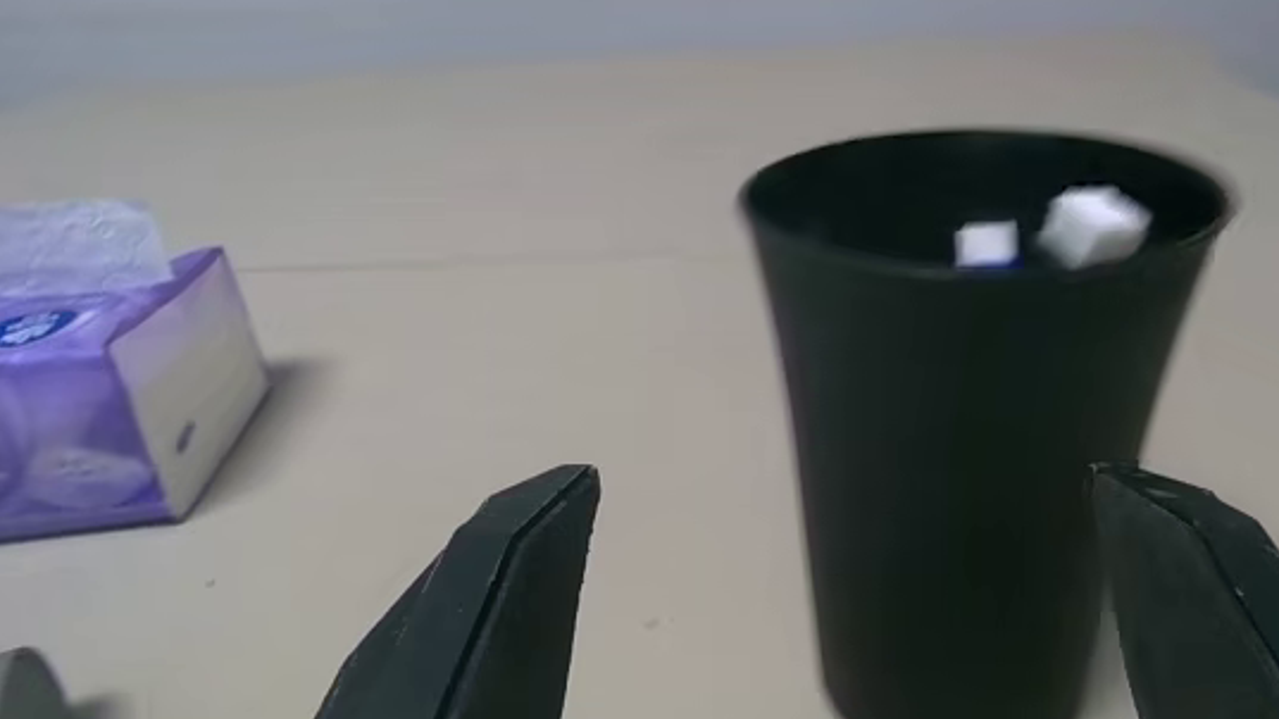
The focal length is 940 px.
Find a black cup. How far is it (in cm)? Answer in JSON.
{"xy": [956, 396], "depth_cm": 14.6}
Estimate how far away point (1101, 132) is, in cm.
65.2
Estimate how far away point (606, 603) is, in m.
0.251
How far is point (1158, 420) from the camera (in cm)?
31.6
